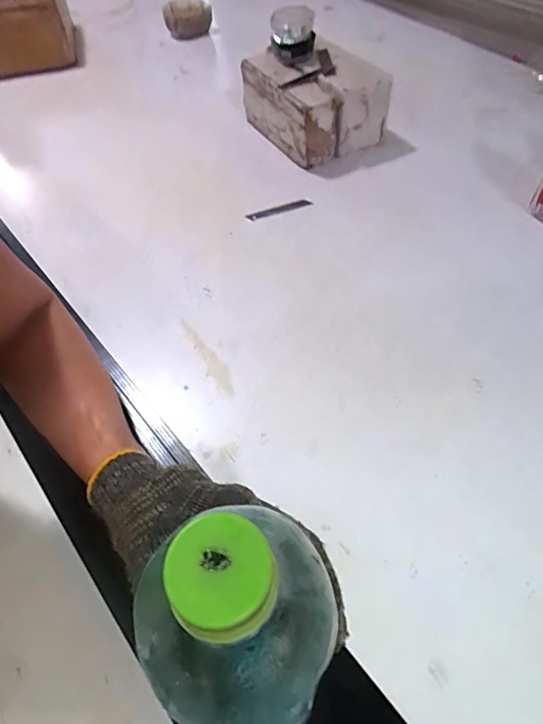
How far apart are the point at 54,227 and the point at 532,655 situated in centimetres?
76.8

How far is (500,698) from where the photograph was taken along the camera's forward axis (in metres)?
0.352

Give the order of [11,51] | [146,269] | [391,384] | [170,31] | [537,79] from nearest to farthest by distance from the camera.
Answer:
1. [391,384]
2. [146,269]
3. [537,79]
4. [11,51]
5. [170,31]

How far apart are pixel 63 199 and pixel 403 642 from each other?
0.754 m

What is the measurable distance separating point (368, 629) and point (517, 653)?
0.378ft

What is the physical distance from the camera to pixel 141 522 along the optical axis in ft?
0.850

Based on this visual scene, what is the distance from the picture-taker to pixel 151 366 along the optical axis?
55.1cm

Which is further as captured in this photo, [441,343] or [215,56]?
[215,56]

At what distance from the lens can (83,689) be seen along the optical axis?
37.0cm

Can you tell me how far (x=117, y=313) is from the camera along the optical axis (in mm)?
613

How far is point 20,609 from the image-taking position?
0.406 metres

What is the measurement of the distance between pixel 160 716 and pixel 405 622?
0.206m

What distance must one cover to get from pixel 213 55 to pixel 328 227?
67.0cm

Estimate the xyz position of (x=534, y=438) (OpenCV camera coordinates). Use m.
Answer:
(0.265, 0.077, 0.471)

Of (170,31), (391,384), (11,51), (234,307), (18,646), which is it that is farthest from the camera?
(170,31)

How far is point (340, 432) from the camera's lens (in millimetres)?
493

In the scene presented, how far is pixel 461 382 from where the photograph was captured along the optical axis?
1.667 feet

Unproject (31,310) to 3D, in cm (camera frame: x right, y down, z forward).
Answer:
(-19.2, -4.1, 37.4)

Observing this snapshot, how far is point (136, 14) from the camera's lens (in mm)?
1213

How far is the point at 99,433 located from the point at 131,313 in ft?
0.995

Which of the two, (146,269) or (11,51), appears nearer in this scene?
(146,269)

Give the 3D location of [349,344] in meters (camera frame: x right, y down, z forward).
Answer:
(0.093, -0.021, 0.557)

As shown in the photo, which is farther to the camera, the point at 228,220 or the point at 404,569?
the point at 228,220
